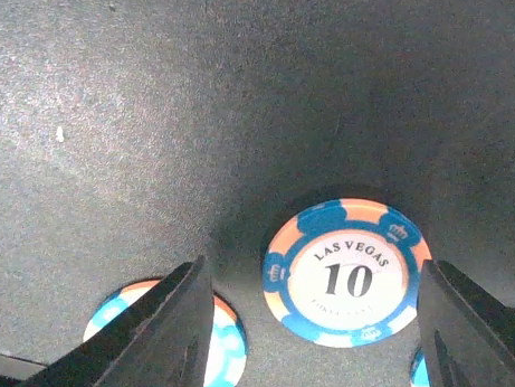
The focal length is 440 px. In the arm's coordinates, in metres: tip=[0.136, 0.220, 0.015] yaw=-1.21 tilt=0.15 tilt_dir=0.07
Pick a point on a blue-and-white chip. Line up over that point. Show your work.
Blue-and-white chip: at (343, 262)
Spot straight below the gripper: (314, 270)
Offset right in the picture ≈ 0.007 m
Offset up in the picture ≈ 0.002 m
Picture right, in the arm's axes = (cos(yaw), sin(yaw)) = (cos(-1.21), sin(-1.21)) = (0.353, -0.936)
Picture up, in the arm's axes = (-sin(yaw), cos(yaw)) = (0.936, 0.353)
Move = offset right · picture right + offset up · picture up = 0.007 · (0.353, -0.936) + 0.002 · (0.936, 0.353) = (0.004, -0.006) m
Target = tip + move = (0.136, 0.220) + (0.004, -0.006) = (0.140, 0.214) m
Distance to move = √(0.004² + (-0.006)²) = 0.007 m
Lined up before the move (within 0.02 m)? 0.007 < 0.02, so yes
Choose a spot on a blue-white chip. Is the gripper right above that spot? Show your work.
Blue-white chip: at (229, 343)
Spot straight below the gripper: (314, 270)
Offset right in the picture ≈ -0.021 m
Offset up in the picture ≈ -0.022 m
Picture right, in the arm's axes = (cos(yaw), sin(yaw)) = (cos(-1.21), sin(-1.21)) = (0.353, -0.936)
Picture up, in the arm's axes = (-sin(yaw), cos(yaw)) = (0.936, 0.353)
Move = offset right · picture right + offset up · picture up = -0.021 · (0.353, -0.936) + (-0.022) · (0.936, 0.353) = (-0.028, 0.012) m
Target = tip + move = (0.136, 0.220) + (-0.028, 0.012) = (0.108, 0.232) m
Distance to move = √((-0.028)² + 0.012²) = 0.030 m
Lined up (within 0.02 m)? 0.030 ≥ 0.02, so no
